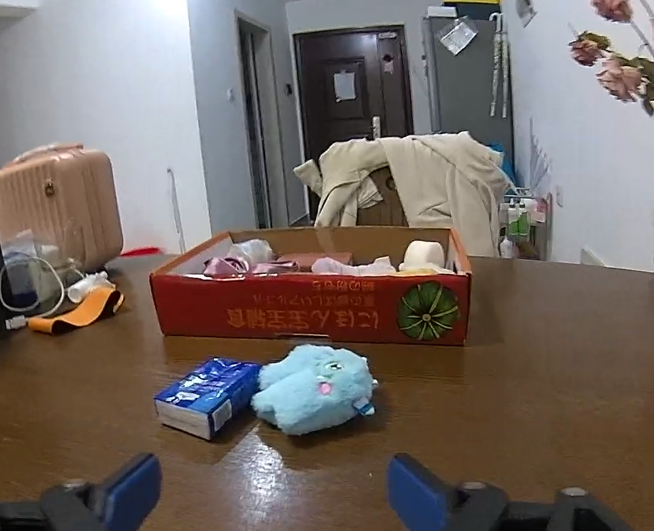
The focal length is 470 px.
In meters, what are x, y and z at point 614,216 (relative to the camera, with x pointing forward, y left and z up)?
(1.146, -0.820, 0.177)

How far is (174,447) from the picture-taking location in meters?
0.29

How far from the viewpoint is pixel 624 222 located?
1.06 m

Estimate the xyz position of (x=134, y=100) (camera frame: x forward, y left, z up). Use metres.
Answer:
(2.837, 1.251, 1.174)

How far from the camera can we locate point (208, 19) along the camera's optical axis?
2.89 m

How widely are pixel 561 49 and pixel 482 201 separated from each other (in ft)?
3.04

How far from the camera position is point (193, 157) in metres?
2.89

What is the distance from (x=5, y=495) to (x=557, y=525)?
32.8 centimetres

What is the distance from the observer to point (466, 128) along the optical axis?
2905 millimetres

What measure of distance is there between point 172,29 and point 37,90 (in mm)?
1262

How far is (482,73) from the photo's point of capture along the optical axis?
9.024 feet

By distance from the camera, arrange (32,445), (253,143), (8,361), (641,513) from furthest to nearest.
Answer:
(253,143) → (8,361) → (32,445) → (641,513)

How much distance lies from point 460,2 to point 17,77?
3.36 m

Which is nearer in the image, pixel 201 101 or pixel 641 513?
pixel 641 513

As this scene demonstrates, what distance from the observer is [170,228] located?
10.056 ft

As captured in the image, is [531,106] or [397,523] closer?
[397,523]

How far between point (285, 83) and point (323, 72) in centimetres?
46.2

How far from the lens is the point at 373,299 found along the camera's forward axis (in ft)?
1.39

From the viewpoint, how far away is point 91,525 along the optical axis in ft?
0.21

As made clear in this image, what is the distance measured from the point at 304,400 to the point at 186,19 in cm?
301.1

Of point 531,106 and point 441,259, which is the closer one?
point 441,259

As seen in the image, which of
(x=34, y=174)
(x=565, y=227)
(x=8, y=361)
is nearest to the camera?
(x=8, y=361)

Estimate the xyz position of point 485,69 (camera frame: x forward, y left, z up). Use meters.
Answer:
(2.738, -1.043, 1.317)
